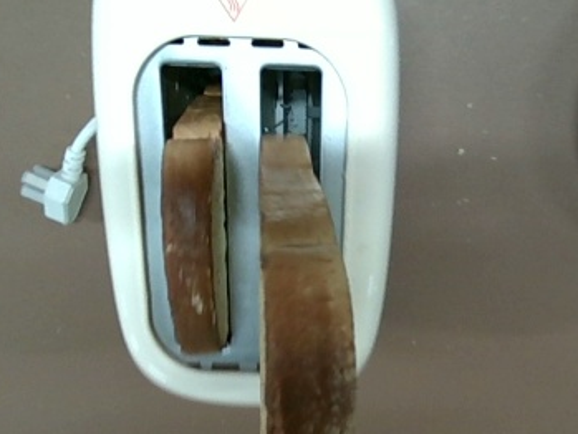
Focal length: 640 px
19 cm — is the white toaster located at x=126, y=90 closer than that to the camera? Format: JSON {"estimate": false}
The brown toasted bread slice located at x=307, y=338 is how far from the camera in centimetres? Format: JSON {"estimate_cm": 12.0}
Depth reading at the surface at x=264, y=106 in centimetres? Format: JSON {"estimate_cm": 28.4}
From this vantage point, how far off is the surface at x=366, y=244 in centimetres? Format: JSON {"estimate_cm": 28.6}
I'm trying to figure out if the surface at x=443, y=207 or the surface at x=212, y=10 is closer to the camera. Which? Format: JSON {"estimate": "surface at x=212, y=10"}
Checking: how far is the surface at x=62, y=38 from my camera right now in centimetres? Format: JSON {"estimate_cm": 43.8}
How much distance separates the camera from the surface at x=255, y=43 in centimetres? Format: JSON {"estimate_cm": 27.4}
